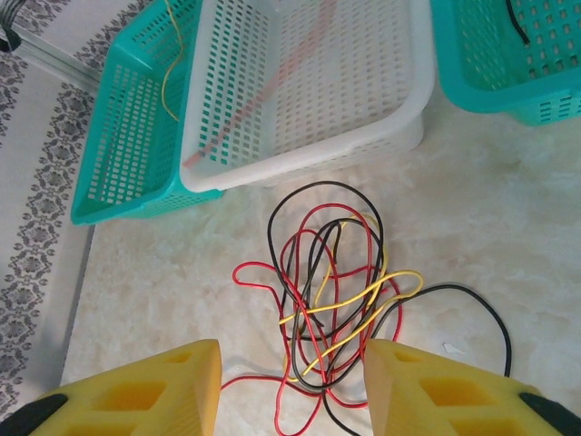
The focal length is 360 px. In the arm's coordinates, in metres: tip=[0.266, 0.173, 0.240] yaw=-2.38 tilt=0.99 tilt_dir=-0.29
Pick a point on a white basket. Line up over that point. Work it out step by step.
White basket: pixel (348, 109)
Where the gripper would land: (480, 354)
Gap right in the picture ~ -0.085 m
Gap up in the picture ~ 0.253 m
Picture right, in the arm's axes = (cos(yaw), sin(yaw)) = (cos(-2.38), sin(-2.38)) = (-0.724, -0.690)
Picture up, in the arm's axes = (-sin(yaw), cos(yaw)) = (0.690, -0.724)
Move = gap right * picture right + gap up * picture up = -0.085 * (-0.724, -0.690) + 0.253 * (0.690, -0.724) = (0.236, -0.125) m
New position = tip + move = (0.266, 0.173) + (0.236, -0.125) = (0.502, 0.048) m
Length of the move = sqrt(0.236**2 + (-0.125)**2) = 0.267 m
Already lined up (within 0.02 m)? 0.267 >= 0.02, so no
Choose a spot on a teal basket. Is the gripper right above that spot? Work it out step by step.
Teal basket: pixel (491, 73)
Where the gripper would land: (480, 354)
Gap right in the picture ~ 0.055 m
Gap up in the picture ~ 0.199 m
Picture right, in the arm's axes = (cos(yaw), sin(yaw)) = (cos(-2.38), sin(-2.38)) = (-0.724, -0.690)
Picture up, in the arm's axes = (-sin(yaw), cos(yaw)) = (0.690, -0.724)
Move = gap right * picture right + gap up * picture up = 0.055 * (-0.724, -0.690) + 0.199 * (0.690, -0.724) = (0.097, -0.182) m
New position = tip + move = (0.266, 0.173) + (0.097, -0.182) = (0.363, -0.009) m
Length of the move = sqrt(0.097**2 + (-0.182)**2) = 0.206 m
Lined up (within 0.02 m)? 0.206 >= 0.02, so no
